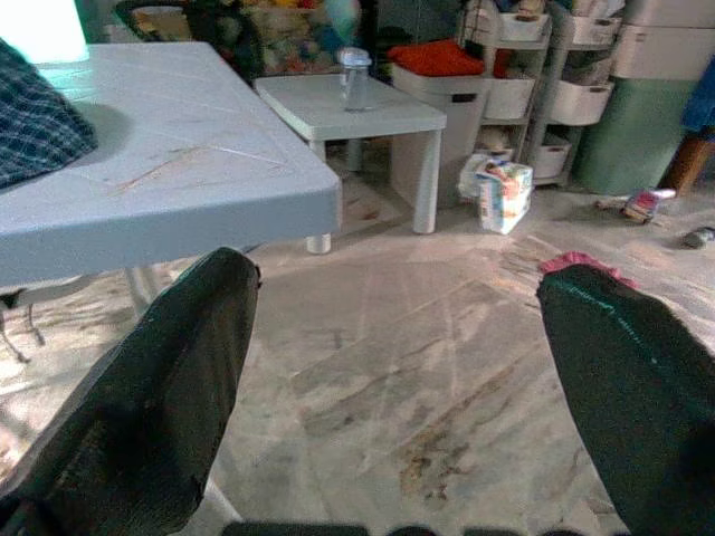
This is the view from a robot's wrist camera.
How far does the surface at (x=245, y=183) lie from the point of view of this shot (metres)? 0.368 m.
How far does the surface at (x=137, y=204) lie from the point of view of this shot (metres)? 0.327 m.
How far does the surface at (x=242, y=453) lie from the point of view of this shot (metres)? 0.956 m.
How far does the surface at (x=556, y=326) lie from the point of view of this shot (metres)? 0.094 m.
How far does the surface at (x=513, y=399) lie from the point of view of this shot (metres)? 1.103 m.
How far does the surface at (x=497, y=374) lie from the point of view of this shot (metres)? 1.167 m.
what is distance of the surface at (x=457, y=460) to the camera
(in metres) 0.964 m.
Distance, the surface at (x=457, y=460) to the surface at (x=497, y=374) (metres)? 0.285 m.
